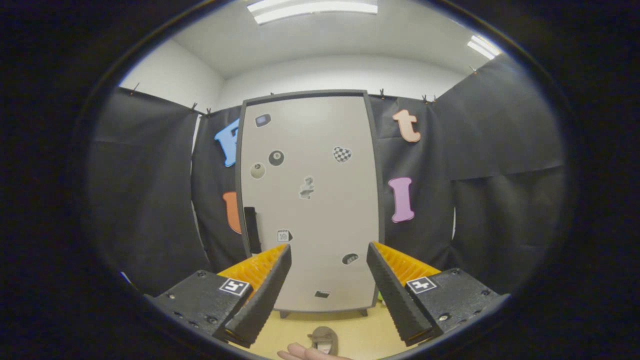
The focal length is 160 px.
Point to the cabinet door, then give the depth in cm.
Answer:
(320, 140), 41.8 cm

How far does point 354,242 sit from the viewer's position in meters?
0.409

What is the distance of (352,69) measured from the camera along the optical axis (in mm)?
1499

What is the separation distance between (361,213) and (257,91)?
6.573ft

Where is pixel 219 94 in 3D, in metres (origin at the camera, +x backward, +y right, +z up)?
(-1.552, -1.464, 1.455)

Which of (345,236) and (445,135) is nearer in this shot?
(345,236)

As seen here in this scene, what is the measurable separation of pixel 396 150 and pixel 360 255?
0.803 m

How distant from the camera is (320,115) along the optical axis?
0.421 m

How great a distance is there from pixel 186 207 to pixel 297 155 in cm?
97.0

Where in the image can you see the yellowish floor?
(360,330)

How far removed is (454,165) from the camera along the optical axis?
870mm

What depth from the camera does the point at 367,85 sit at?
4.757 ft

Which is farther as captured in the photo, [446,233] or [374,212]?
[446,233]

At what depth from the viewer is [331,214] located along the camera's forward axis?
1.351ft

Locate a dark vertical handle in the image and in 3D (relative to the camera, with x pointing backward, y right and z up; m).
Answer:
(252, 229), at (-0.404, -0.201, -0.134)

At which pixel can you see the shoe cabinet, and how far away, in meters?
(310, 200), 0.413 meters

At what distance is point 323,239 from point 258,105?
1.625 ft

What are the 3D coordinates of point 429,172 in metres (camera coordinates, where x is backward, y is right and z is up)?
(-0.953, 0.708, 0.111)

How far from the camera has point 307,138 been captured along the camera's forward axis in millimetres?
418

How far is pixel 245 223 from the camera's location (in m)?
0.412

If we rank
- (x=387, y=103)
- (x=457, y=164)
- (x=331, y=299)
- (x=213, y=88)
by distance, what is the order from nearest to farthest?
(x=331, y=299) → (x=457, y=164) → (x=387, y=103) → (x=213, y=88)
